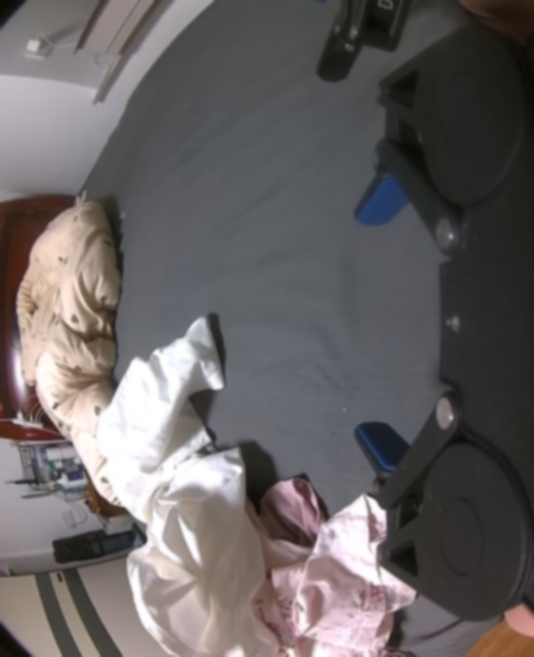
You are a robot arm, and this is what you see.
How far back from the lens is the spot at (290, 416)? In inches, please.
11.3 inches.
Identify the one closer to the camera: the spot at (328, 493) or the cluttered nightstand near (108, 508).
The spot at (328, 493).
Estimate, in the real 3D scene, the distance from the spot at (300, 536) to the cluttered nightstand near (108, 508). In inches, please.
73.8 inches.
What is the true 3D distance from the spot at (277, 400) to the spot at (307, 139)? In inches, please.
10.5 inches.
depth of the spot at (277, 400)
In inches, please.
11.9 inches.
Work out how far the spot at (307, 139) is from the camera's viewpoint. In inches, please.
10.7 inches.
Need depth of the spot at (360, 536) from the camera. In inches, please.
8.3 inches.
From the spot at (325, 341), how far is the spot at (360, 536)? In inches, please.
7.0 inches.
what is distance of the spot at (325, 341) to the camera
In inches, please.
10.3 inches.
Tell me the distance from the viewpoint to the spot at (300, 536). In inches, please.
10.2 inches.
